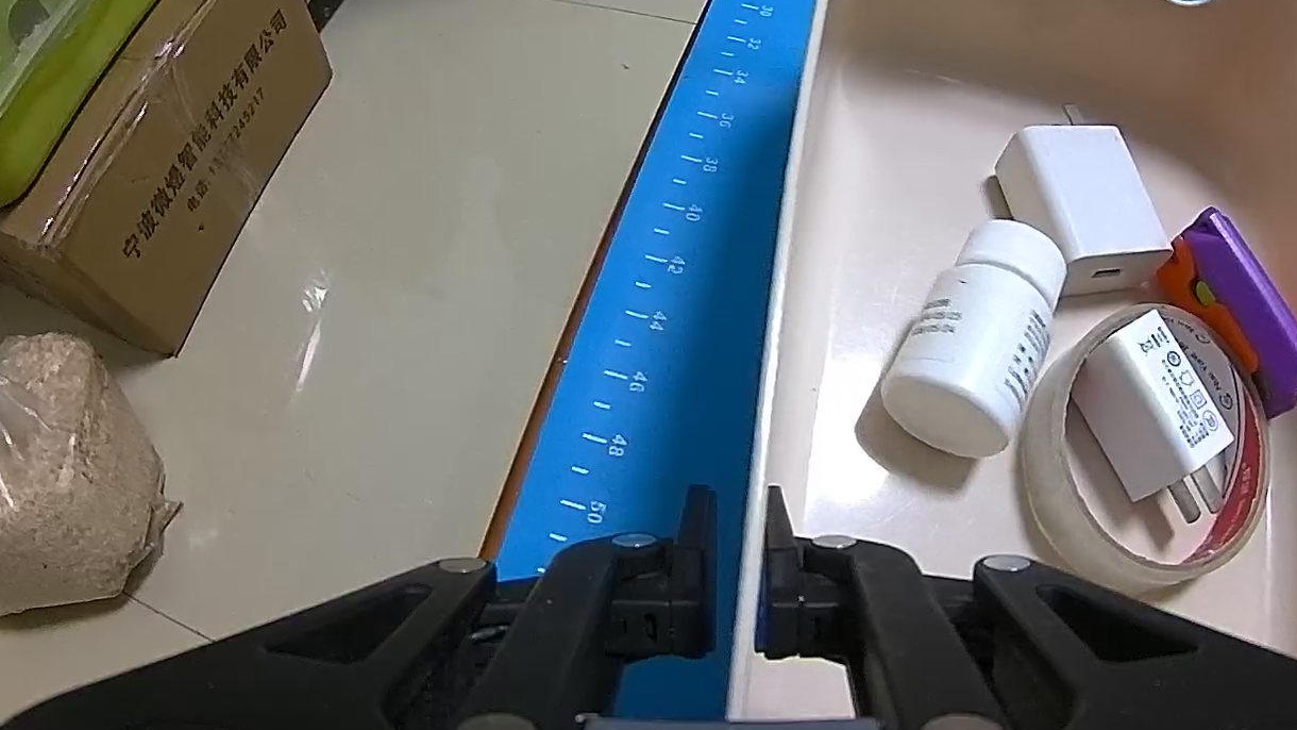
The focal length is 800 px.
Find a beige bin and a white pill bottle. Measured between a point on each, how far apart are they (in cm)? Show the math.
Beige bin: pixel (818, 217), depth ≈ 24.3 cm
White pill bottle: pixel (972, 355), depth ≈ 19.4 cm
Difference across the image ≈ 5.3 cm
Depth difference = 24.3 − 19.4 = 4.9 cm
Total distance = √(difference across the image² + depth difference²) = √(5.3² + 4.9²) = 7.2 cm
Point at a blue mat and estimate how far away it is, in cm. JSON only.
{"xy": [669, 281], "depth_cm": 24.5}
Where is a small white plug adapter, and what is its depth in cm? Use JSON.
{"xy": [1163, 403], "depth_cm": 19.4}
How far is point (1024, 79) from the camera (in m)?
0.273
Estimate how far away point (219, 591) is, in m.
0.572
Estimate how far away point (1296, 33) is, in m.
0.218
